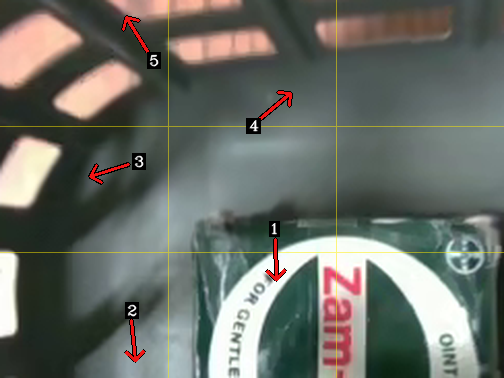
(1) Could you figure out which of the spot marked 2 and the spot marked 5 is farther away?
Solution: the spot marked 2
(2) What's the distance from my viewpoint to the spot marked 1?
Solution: 136mm
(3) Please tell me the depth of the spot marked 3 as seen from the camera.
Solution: 168mm
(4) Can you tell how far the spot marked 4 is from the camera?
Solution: 155mm
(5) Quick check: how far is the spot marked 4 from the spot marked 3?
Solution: 52mm
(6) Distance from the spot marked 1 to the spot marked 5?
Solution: 56mm
